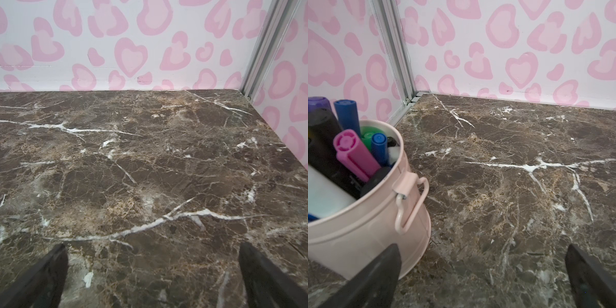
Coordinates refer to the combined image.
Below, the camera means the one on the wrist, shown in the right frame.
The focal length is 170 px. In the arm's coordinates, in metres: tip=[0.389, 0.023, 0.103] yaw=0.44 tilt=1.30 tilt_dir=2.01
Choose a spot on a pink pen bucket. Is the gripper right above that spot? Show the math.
Pink pen bucket: pixel (361, 235)
Spot straight below the gripper: (480, 295)
Error right in the picture ~ -0.075 m
Error up in the picture ~ 0.011 m
Picture right, in the arm's axes = (cos(yaw), sin(yaw)) = (cos(0.44), sin(0.44)) = (0.905, 0.426)
Picture up, in the arm's axes = (-sin(yaw), cos(yaw)) = (-0.426, 0.905)
Move = error right * picture right + error up * picture up = -0.075 * (0.905, 0.426) + 0.011 * (-0.426, 0.905) = (-0.073, -0.022) m
Target = tip + move = (0.389, 0.023) + (-0.073, -0.022) = (0.316, 0.001) m
Distance to move = sqrt((-0.073)**2 + (-0.022)**2) = 0.076 m
Lined up (within 0.02 m)? 0.076 >= 0.02, so no
